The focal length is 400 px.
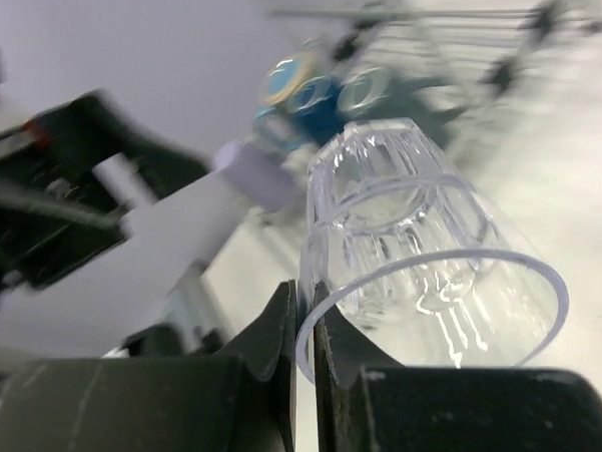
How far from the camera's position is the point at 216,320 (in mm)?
649

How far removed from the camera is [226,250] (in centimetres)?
74.1

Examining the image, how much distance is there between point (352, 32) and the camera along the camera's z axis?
60.8 cm

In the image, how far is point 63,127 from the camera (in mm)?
295

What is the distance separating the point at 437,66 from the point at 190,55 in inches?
14.75

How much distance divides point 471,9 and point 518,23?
0.099 m

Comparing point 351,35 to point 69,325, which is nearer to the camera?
point 351,35

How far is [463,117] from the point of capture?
1.344 ft

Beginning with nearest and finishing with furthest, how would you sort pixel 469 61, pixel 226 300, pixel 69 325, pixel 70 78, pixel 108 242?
pixel 108 242, pixel 469 61, pixel 70 78, pixel 226 300, pixel 69 325

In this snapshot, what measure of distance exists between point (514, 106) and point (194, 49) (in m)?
0.467

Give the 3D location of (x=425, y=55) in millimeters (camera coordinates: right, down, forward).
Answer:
(187, -256, 593)

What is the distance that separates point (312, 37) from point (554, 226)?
0.421 meters

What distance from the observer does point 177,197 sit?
2.344ft

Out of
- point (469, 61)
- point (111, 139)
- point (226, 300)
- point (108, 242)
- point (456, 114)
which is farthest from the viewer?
point (226, 300)

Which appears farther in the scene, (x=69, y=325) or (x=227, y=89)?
(x=69, y=325)

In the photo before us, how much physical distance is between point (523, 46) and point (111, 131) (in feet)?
1.236

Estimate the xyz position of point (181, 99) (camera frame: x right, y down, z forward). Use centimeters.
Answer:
(-19.3, -20.4, 64.4)

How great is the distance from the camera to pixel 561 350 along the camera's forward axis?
1.008 feet

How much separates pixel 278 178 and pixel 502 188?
11.33 inches

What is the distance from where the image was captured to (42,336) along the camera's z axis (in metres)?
0.717

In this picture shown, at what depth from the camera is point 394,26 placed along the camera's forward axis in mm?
685

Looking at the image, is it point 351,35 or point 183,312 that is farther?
point 183,312

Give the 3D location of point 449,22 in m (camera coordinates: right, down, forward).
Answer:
(0.223, -0.306, 0.590)
